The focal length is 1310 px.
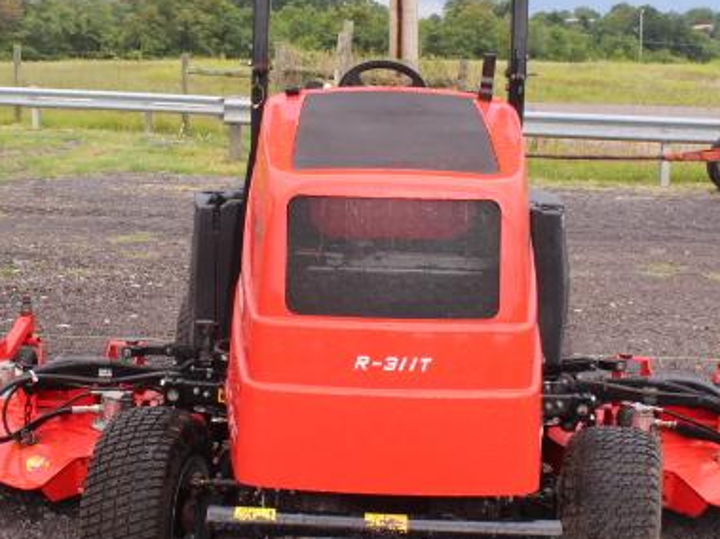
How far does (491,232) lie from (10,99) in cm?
1555

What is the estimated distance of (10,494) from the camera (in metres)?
5.32

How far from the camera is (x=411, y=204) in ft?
13.1

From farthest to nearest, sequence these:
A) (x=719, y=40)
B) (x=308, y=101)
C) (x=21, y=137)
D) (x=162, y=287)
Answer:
(x=719, y=40) → (x=21, y=137) → (x=162, y=287) → (x=308, y=101)

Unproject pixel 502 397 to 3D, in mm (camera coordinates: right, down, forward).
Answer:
(417, 376, 3853)

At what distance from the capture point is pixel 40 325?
26.9ft

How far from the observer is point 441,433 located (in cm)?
383

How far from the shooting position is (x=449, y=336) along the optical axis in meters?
3.87

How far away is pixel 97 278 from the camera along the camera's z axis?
9573 mm

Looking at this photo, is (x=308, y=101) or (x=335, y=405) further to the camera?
(x=308, y=101)

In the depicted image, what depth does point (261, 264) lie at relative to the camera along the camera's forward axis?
3.99m

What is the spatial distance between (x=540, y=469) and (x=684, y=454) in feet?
5.04

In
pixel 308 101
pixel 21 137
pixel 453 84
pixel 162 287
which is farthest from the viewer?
pixel 21 137

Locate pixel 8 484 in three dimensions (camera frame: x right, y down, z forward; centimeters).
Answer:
(-138, 85, 511)

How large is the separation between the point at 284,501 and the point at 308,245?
83 cm

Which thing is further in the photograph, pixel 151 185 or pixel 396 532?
pixel 151 185

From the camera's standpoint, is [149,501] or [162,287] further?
[162,287]

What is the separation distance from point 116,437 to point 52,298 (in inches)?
192

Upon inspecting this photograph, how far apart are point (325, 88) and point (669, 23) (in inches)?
2062

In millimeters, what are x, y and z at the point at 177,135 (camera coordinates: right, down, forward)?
(-2605, -1913, 18598)

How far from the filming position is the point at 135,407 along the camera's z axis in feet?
15.7

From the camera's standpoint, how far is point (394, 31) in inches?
508

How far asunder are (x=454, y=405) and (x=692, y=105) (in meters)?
31.2
